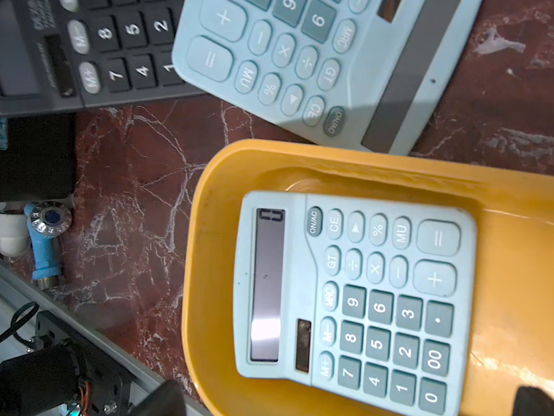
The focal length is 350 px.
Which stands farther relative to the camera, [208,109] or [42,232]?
[42,232]

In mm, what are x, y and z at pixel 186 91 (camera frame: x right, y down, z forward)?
(-54, -68, 232)

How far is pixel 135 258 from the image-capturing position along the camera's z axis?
15.95 inches

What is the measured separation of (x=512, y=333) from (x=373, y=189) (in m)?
0.110

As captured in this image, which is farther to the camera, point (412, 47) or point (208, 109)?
point (208, 109)

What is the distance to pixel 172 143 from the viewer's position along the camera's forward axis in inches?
14.15

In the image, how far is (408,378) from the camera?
189 millimetres

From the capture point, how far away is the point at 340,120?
21.0 centimetres

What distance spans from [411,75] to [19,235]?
0.535 meters

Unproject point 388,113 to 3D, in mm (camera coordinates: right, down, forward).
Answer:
(67, -53, 198)

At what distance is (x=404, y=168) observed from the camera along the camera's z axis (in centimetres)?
14.6

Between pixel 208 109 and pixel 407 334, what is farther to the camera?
pixel 208 109

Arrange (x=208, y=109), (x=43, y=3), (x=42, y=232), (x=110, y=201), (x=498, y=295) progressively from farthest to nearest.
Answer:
(x=42, y=232), (x=110, y=201), (x=208, y=109), (x=43, y=3), (x=498, y=295)

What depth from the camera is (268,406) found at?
0.741 feet

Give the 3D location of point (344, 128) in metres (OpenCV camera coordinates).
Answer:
(0.042, -0.046, 0.208)

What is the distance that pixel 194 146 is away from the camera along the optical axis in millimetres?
339

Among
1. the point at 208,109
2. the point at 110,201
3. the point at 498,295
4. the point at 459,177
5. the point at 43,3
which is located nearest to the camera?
the point at 459,177

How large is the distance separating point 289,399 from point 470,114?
0.202m

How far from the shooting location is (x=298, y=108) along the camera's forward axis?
0.218 m

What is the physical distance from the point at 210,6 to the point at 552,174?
0.202 meters

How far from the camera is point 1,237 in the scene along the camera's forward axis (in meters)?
0.531

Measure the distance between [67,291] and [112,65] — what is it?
1.175 ft

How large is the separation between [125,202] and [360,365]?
31.0 cm
